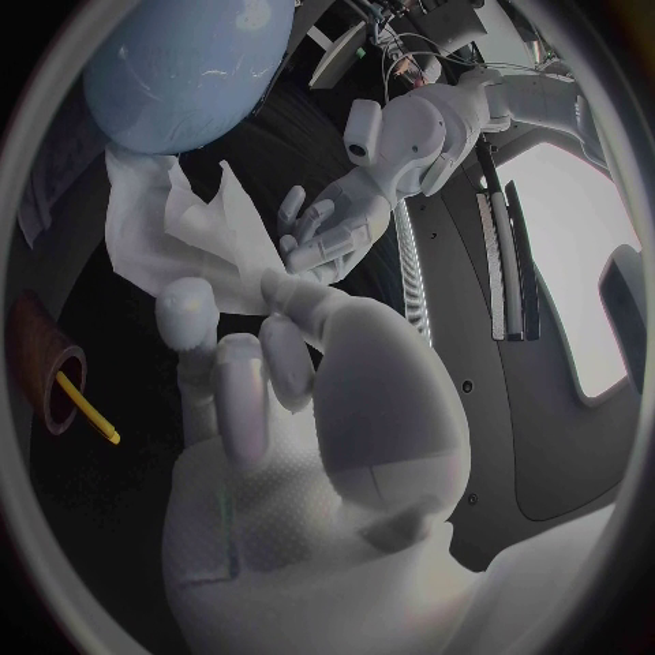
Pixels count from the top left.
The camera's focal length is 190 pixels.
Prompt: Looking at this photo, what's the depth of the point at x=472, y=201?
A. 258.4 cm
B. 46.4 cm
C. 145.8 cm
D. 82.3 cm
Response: C

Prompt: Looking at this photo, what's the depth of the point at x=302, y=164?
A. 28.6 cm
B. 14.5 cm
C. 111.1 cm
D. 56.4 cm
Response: C

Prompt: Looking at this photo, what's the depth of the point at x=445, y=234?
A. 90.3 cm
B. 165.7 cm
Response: B

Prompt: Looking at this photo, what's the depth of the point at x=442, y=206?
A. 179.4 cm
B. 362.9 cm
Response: A

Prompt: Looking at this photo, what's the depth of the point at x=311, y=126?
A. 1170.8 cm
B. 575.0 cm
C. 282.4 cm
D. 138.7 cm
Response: D

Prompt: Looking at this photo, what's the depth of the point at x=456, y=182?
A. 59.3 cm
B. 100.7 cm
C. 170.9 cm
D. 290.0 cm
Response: C

